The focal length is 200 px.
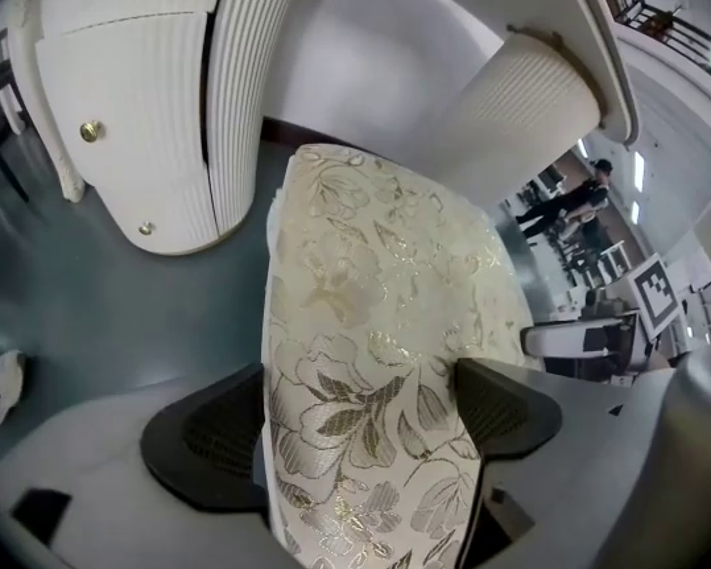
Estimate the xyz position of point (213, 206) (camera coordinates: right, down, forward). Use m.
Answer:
(-0.300, -0.158, 0.351)

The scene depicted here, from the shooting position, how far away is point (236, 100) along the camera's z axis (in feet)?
0.663

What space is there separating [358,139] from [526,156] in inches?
25.49

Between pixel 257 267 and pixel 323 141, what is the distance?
1.984ft

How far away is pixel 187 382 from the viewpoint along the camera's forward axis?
1.058 feet

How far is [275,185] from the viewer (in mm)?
602

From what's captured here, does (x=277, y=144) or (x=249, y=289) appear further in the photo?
(x=277, y=144)

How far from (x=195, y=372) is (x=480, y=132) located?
78.9 centimetres

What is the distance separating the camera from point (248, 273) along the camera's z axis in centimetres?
46.7

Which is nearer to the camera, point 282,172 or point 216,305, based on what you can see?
point 216,305

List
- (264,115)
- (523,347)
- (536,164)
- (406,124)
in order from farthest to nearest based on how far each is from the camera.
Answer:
(406,124) > (264,115) > (536,164) > (523,347)

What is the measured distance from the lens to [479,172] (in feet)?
1.238

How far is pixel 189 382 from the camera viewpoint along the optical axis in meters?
0.324

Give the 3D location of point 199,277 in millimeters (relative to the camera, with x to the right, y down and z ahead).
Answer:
(-369, -10, 409)

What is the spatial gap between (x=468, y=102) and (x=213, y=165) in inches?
21.35

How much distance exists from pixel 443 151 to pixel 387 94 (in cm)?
41.2

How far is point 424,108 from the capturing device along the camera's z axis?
589mm

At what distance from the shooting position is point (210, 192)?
31.8 centimetres

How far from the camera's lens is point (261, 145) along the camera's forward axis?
64.4cm

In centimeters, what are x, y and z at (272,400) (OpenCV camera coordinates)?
(-4.0, 5.7, 8.7)

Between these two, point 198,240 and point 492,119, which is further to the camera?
point 198,240

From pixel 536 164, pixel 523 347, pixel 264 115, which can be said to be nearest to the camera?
pixel 523 347

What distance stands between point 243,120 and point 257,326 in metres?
0.412
